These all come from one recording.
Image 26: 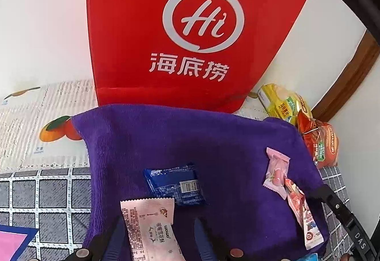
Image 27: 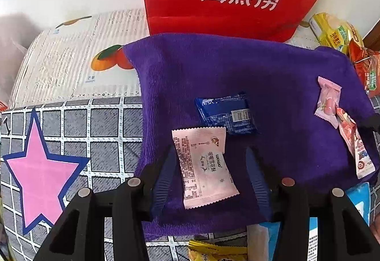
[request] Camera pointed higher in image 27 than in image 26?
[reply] No
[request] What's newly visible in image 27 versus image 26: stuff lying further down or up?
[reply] Down
